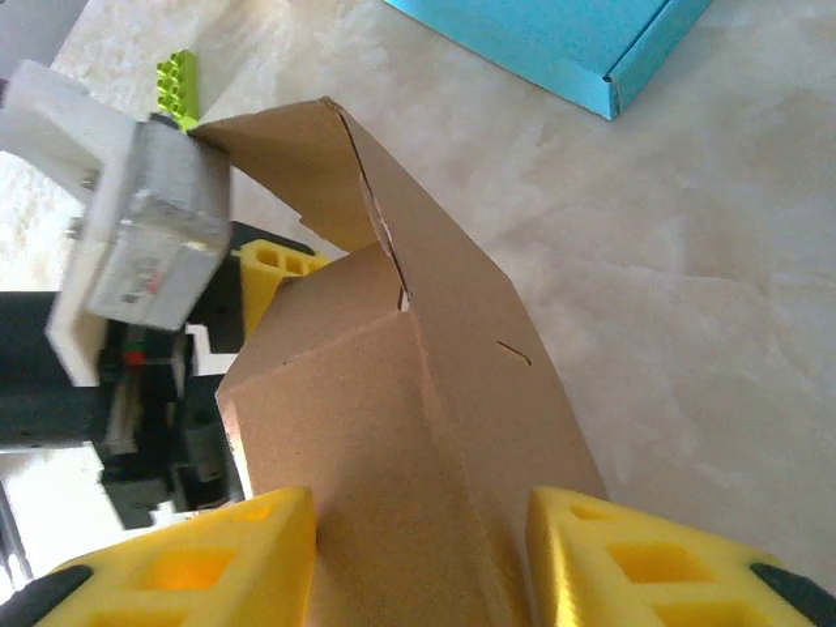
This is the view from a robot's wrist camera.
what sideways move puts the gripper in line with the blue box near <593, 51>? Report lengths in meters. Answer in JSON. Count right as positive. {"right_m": 0.076}
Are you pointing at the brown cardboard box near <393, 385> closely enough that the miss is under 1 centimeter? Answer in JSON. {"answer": false}
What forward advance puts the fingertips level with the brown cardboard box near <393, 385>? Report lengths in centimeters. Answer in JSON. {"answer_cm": 1.2}
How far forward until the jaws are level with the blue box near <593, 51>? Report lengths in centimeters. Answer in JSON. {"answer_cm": 18.1}
